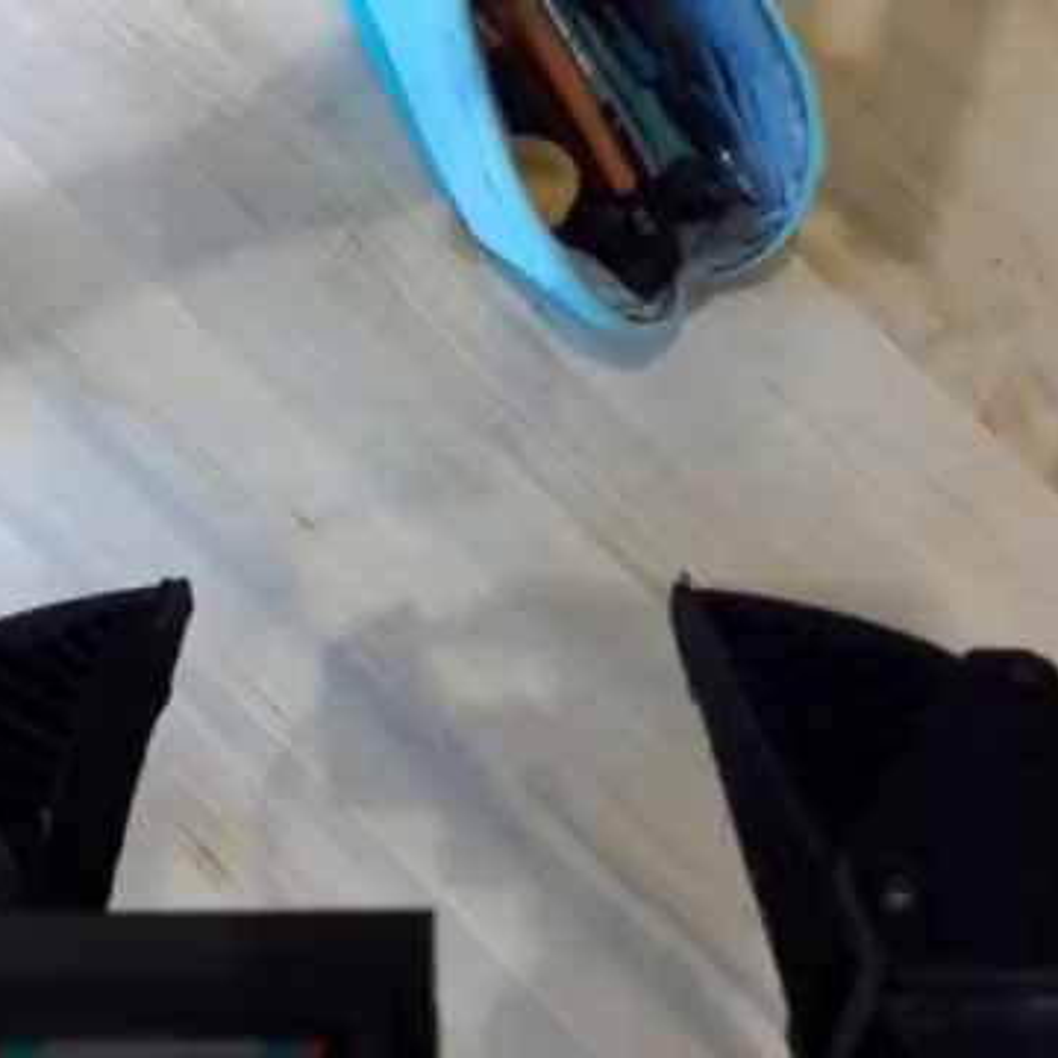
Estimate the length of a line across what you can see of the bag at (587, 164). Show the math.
Real size ≈ 13.2 cm
Opposite edges: (433, 164), (818, 164)
Size in pixels = 818 - 433 = 385 px
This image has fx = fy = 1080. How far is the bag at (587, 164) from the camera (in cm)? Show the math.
Depth = focal length · real size / size in pixels = 1080 · 13.2 / 385 = 37.0 cm
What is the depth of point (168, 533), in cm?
43.9
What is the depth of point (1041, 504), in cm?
41.4
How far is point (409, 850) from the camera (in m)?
0.43
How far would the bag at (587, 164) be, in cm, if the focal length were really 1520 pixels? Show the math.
Depth = focal length · real size / size in pixels = 1520 · 13.2 / 385 = 52.1 cm
